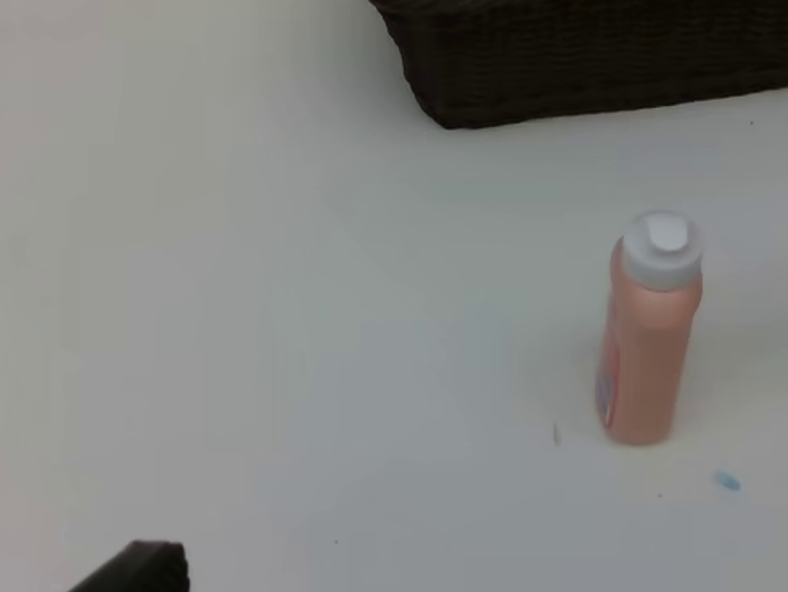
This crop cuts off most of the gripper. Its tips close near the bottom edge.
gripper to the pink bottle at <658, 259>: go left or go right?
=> right
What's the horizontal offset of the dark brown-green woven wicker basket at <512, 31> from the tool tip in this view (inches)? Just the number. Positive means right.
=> +0.8
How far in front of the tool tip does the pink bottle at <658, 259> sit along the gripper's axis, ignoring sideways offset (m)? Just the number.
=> 0.221
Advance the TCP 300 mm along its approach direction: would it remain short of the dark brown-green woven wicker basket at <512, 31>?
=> Yep
